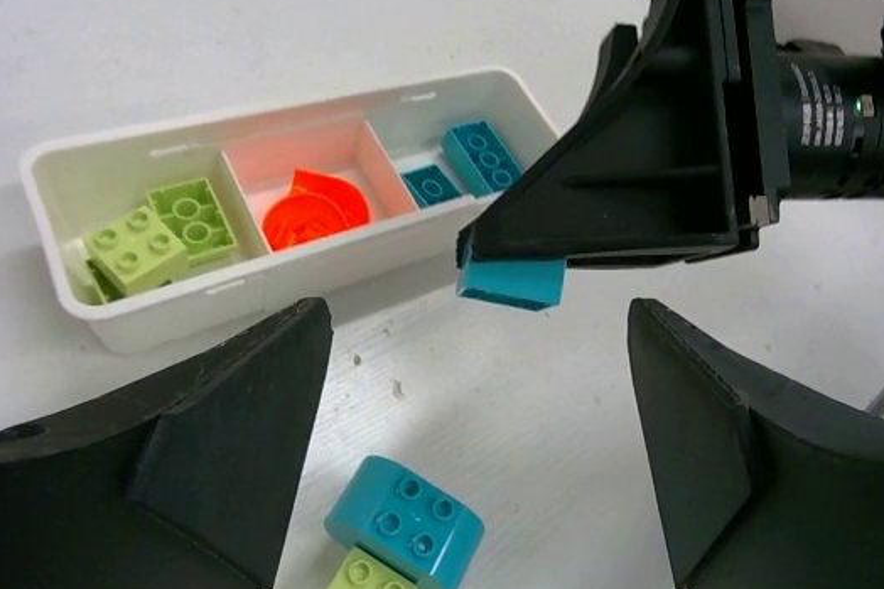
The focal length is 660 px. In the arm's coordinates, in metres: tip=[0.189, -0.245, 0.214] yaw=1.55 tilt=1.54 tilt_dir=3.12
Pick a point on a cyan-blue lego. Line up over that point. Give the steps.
Cyan-blue lego: at (392, 513)
Going straight down, the gripper lands at: (380, 503)
Error right in the picture ≈ 0.004 m
Error up in the picture ≈ -0.005 m
Picture right, in the arm's axes = (cos(yaw), sin(yaw)) = (cos(1.55), sin(1.55)) = (0.021, 1.000)
Picture up, in the arm's axes = (-sin(yaw), cos(yaw)) = (-1.000, 0.021)
Move = error right × picture right + error up × picture up = 0.004 × (0.021, 1.000) + (-0.005) × (-1.000, 0.021) = (0.005, 0.004) m
New position = tip + move = (0.189, -0.245) + (0.005, 0.004) = (0.194, -0.241) m
Length of the move = √(0.005² + 0.004²) = 0.006 m
Already lined up (within 0.02 m)? 0.006 < 0.02, so yes
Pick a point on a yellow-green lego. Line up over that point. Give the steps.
Yellow-green lego: at (135, 252)
Going straight down, the gripper lands at: (380, 503)
Error right in the picture ≈ -0.124 m
Error up in the picture ≈ 0.098 m
Picture right, in the arm's axes = (cos(yaw), sin(yaw)) = (cos(1.55), sin(1.55)) = (0.021, 1.000)
Picture up, in the arm's axes = (-sin(yaw), cos(yaw)) = (-1.000, 0.021)
Move = error right × picture right + error up × picture up = -0.124 × (0.021, 1.000) + 0.098 × (-1.000, 0.021) = (-0.101, -0.122) m
New position = tip + move = (0.189, -0.245) + (-0.101, -0.122) = (0.088, -0.367) m
Length of the move = √((-0.101)² + (-0.122)²) = 0.158 m
Already lined up (within 0.02 m)? 0.158 ≥ 0.02, so no
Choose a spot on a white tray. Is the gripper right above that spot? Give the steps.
White tray: at (83, 181)
Going straight down, the gripper lands at: (380, 503)
Error right in the picture ≈ -0.162 m
Error up in the picture ≈ 0.141 m
Picture right, in the arm's axes = (cos(yaw), sin(yaw)) = (cos(1.55), sin(1.55)) = (0.021, 1.000)
Picture up, in the arm's axes = (-sin(yaw), cos(yaw)) = (-1.000, 0.021)
Move = error right × picture right + error up × picture up = -0.162 × (0.021, 1.000) + 0.141 × (-1.000, 0.021) = (-0.144, -0.159) m
New position = tip + move = (0.189, -0.245) + (-0.144, -0.159) = (0.045, -0.404) m
Length of the move = √((-0.144)² + (-0.159)²) = 0.215 m
Lined up (within 0.02 m)? 0.215 ≥ 0.02, so no
